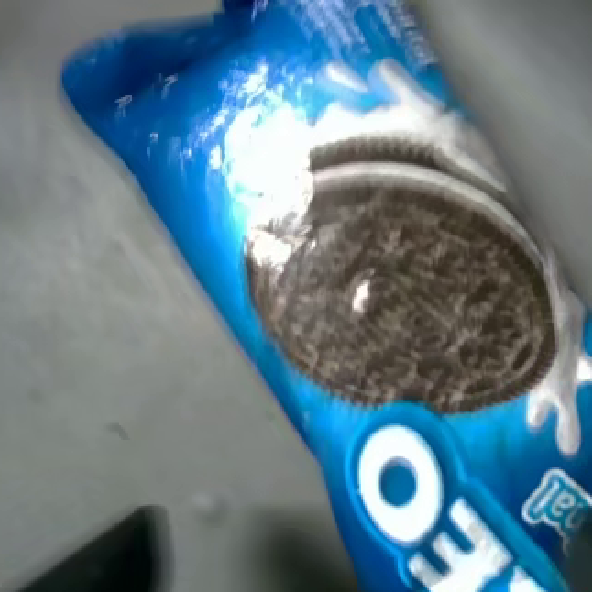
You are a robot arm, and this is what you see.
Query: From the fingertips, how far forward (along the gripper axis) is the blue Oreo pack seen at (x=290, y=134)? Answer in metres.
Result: 0.019 meters
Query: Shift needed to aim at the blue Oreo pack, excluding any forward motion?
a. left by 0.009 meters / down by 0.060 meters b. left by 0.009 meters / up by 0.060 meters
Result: b
